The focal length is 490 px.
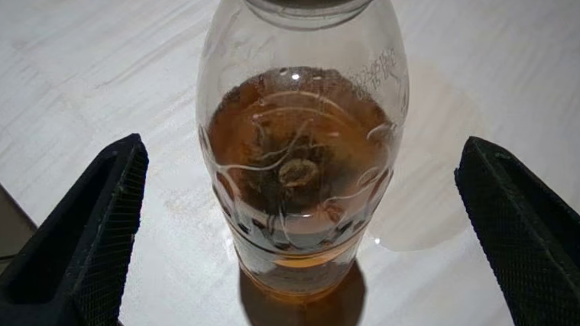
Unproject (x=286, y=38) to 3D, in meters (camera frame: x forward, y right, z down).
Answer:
(0.114, -0.001, -0.028)

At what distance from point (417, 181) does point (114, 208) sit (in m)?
0.240

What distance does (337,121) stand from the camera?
0.456ft

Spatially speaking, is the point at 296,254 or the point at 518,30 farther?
the point at 518,30

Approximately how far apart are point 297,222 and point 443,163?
173mm

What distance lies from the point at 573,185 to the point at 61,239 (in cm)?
30.2

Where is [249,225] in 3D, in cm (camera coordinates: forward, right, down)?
(17.7, -1.5, 2.3)

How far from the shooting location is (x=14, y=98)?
1.127 ft

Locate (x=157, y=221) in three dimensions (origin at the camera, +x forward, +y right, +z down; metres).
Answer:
(0.299, -0.082, 0.036)

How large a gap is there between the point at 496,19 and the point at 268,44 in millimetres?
295

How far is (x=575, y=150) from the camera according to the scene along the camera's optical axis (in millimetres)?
311

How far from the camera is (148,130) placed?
327 mm

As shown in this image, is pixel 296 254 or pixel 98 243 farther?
pixel 296 254

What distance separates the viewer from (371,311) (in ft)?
0.895

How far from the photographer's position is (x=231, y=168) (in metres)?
0.154

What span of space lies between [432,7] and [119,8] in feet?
0.773

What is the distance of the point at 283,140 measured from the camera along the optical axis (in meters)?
0.140

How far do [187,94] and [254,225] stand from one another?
0.617 ft

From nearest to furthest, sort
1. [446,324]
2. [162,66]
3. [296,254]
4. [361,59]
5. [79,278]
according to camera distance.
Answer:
[79,278] → [361,59] → [296,254] → [446,324] → [162,66]

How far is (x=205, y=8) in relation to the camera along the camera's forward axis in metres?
0.372

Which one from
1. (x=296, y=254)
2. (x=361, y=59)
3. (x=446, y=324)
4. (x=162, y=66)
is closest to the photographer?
(x=361, y=59)

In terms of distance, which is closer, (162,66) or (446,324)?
(446,324)

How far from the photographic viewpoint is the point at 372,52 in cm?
12.4
